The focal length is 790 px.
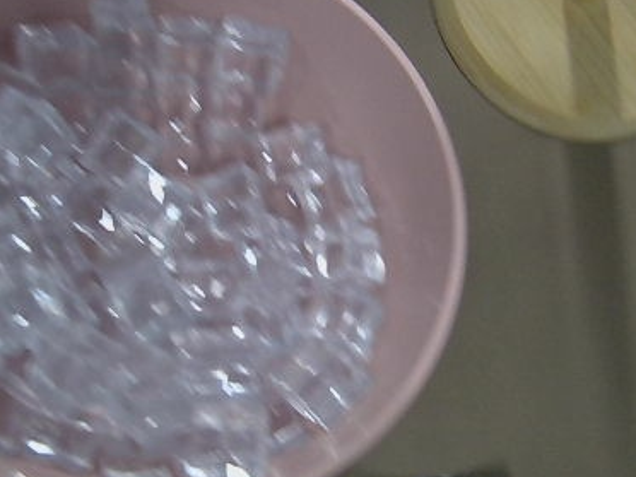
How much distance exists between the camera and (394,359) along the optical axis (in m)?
0.293

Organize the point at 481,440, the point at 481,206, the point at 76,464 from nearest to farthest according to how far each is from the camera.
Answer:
1. the point at 76,464
2. the point at 481,440
3. the point at 481,206

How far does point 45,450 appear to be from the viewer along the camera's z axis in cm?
24.8

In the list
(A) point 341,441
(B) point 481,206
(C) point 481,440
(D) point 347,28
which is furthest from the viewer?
(B) point 481,206

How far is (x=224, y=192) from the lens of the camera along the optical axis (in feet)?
1.033

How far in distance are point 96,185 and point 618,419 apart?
0.267 m

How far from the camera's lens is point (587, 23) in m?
0.442

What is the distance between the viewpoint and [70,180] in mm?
289

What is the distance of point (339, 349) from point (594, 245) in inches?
6.90

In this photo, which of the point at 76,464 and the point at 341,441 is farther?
the point at 341,441

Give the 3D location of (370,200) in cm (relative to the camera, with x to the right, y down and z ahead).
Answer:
(2.1, -1.5, 32.2)

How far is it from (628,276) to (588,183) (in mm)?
51

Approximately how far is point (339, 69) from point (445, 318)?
104 millimetres

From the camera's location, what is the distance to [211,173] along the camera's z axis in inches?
12.47

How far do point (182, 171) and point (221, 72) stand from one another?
4.1cm

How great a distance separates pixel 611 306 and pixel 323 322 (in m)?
0.172

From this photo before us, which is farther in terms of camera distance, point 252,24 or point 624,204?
point 624,204

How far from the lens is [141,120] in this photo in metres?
0.306

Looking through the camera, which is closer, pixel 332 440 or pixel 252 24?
pixel 332 440

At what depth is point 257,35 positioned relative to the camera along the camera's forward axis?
1.007ft

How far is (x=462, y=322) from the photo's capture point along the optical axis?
381mm

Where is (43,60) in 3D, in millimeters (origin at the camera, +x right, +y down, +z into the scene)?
(-98, -64, 280)

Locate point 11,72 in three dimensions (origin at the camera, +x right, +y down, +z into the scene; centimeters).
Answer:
(-10.8, -5.9, 27.6)
